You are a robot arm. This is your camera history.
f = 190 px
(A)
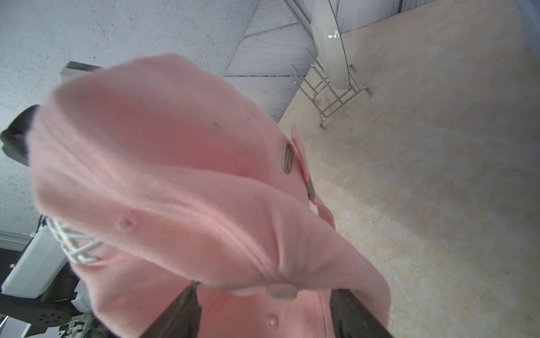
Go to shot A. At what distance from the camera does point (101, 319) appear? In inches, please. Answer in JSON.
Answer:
{"result_in": 3.8}
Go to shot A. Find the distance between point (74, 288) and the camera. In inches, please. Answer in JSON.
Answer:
{"result_in": 15.2}
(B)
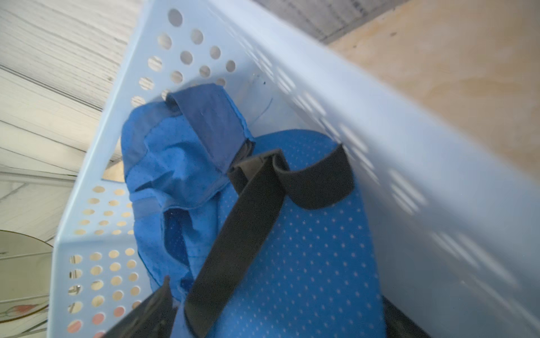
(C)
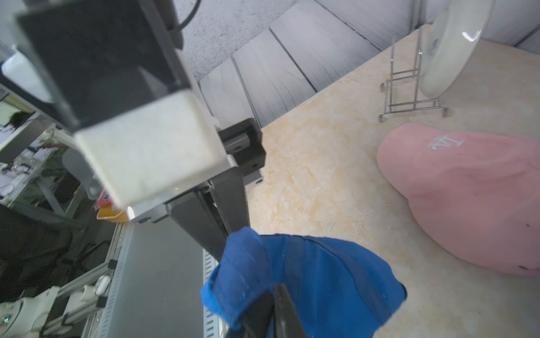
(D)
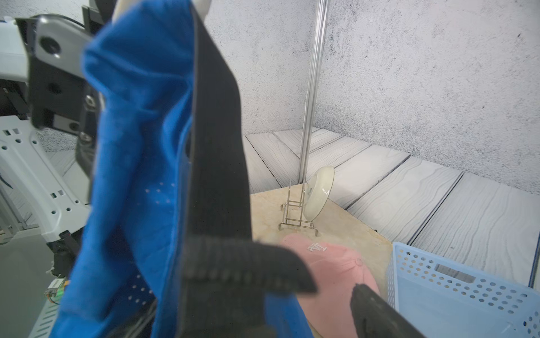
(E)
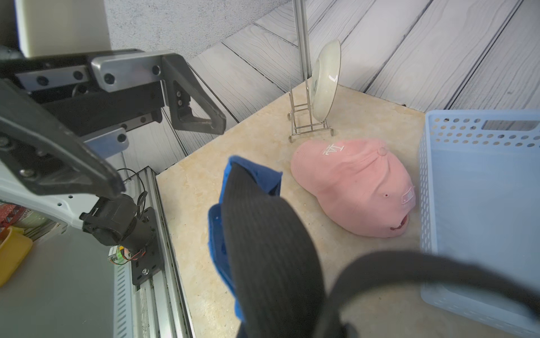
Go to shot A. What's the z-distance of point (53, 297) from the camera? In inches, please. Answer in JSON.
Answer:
{"result_in": 14.8}
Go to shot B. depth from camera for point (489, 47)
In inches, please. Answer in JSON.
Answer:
{"result_in": 2.9}
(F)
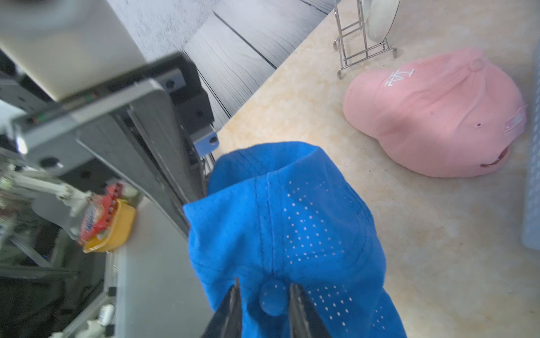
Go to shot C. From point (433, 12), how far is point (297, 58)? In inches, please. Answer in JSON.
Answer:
{"result_in": 14.9}
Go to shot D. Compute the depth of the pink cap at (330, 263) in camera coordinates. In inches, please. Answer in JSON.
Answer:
{"result_in": 14.6}
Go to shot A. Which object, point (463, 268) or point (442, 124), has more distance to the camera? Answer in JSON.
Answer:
{"result": "point (442, 124)"}
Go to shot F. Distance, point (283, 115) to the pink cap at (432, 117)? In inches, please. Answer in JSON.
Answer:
{"result_in": 12.9}
